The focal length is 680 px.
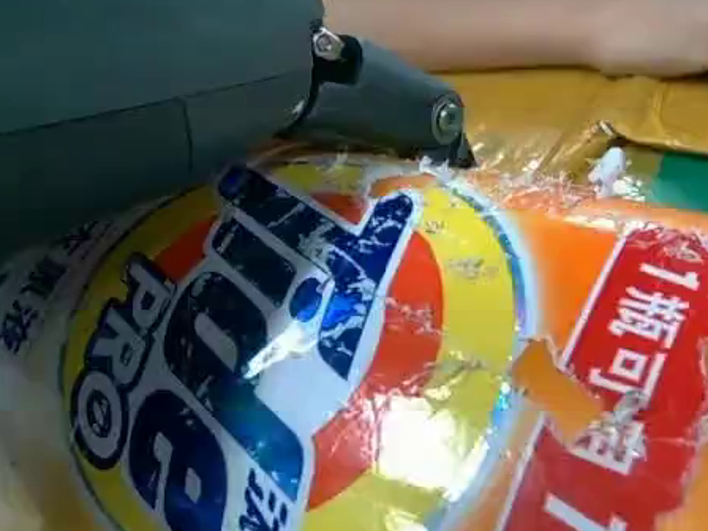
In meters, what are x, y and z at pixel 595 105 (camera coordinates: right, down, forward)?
(0.100, -0.066, 0.273)

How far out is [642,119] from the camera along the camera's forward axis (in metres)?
0.258

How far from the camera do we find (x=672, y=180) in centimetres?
23.6

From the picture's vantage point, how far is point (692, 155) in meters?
0.243

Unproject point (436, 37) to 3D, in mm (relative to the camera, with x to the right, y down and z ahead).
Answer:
(38, -103, 302)

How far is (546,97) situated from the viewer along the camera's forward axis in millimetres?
285

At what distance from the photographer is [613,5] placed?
27.2 cm

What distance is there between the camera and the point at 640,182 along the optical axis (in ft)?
0.778

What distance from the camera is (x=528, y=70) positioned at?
30.6 centimetres

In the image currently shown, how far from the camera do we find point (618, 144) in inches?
9.97

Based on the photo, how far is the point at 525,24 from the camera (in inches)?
11.30

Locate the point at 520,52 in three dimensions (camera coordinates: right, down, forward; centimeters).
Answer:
(7.4, -9.4, 29.5)
